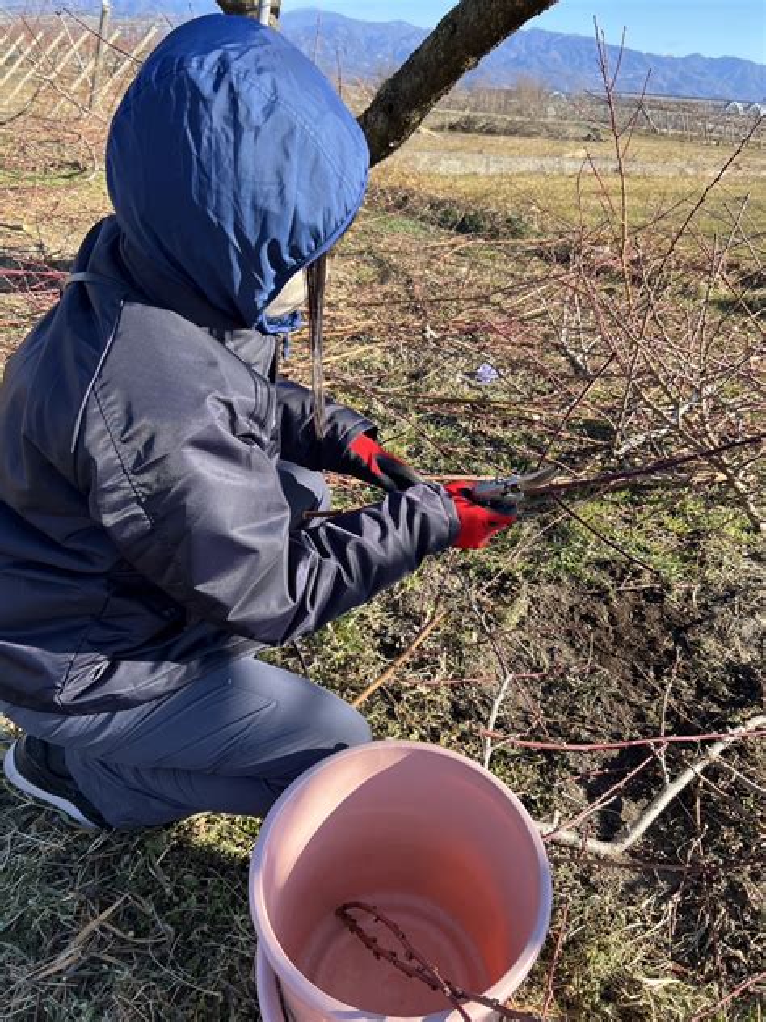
- the bucket rim at <290, 966> width, estimated: 0.24 m
- the pruning shears at <516, 492> width estimate: 0.04 m
- range to the bucket rim at <290, 966>: 0.89 m
